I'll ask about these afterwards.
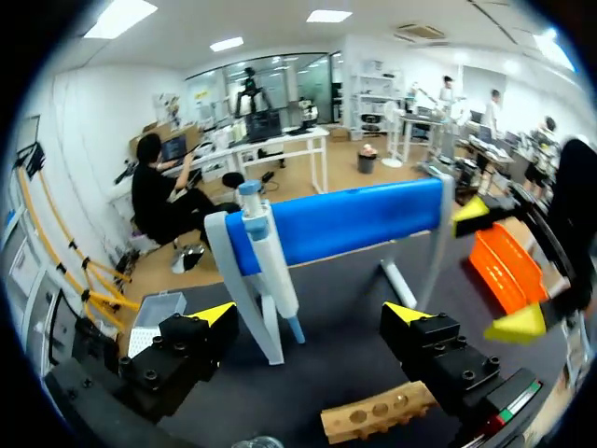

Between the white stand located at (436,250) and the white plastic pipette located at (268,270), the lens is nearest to the white plastic pipette.
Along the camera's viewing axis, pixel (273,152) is 2893 mm out.
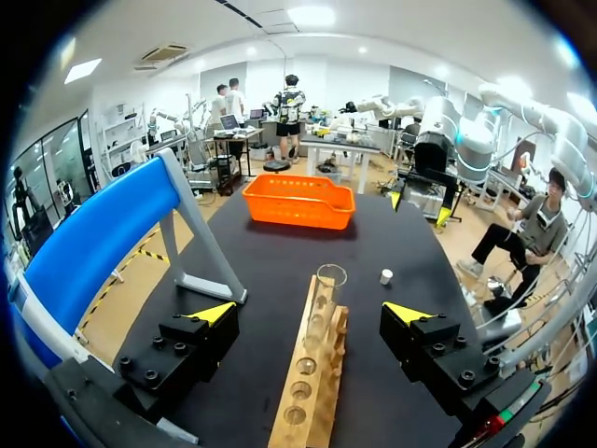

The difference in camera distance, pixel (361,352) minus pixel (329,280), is 129 mm.
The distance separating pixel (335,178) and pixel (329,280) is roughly 2421 mm.
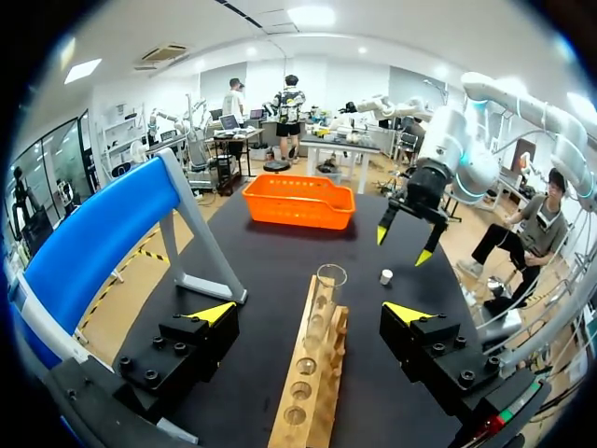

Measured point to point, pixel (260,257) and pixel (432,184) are 377 mm apart.
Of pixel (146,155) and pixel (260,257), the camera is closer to pixel (260,257).
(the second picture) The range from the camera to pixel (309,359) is 187 mm.
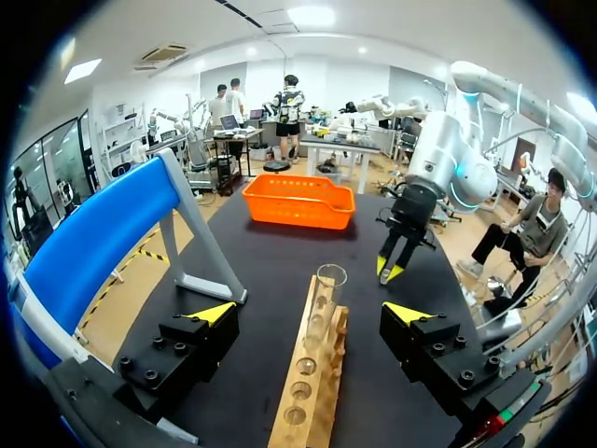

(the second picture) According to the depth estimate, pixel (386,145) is 4393 mm from the camera.
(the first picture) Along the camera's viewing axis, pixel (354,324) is 348 mm out.
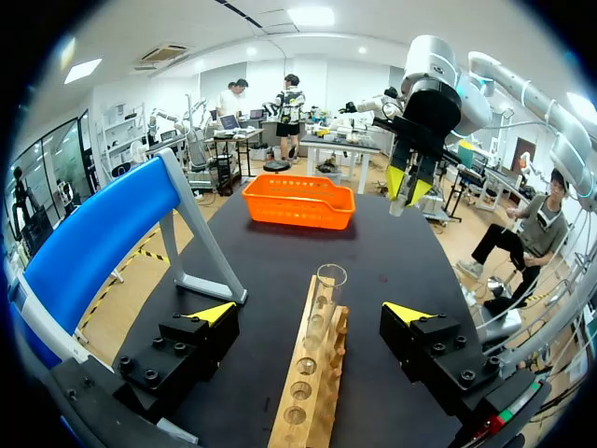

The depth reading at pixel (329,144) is 1513 mm.
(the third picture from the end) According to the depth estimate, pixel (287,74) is 3796 mm from the camera.
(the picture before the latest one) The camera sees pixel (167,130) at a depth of 3547 mm.
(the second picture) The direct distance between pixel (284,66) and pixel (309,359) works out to 5597 mm.
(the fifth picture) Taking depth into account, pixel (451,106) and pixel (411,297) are 347 mm apart.
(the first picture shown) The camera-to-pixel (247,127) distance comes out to 1587 mm.
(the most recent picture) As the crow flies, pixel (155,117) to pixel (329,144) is 2263 mm.
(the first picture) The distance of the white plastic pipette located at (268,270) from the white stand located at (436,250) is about 237 mm.
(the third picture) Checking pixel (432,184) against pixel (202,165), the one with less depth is pixel (432,184).
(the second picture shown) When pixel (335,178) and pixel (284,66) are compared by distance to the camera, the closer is pixel (335,178).
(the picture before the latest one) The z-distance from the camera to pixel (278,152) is 3490 mm.
